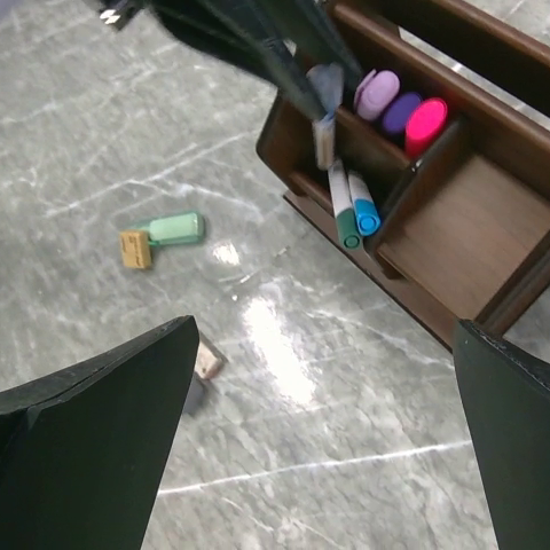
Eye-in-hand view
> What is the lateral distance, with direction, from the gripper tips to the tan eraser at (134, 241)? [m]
0.174 metres left
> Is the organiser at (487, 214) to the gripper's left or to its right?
Right
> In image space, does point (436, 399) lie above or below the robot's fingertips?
Below
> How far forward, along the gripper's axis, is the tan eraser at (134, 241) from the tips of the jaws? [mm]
190 millimetres
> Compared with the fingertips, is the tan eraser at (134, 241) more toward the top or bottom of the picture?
Top
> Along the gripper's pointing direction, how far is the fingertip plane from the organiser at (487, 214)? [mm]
102 millimetres
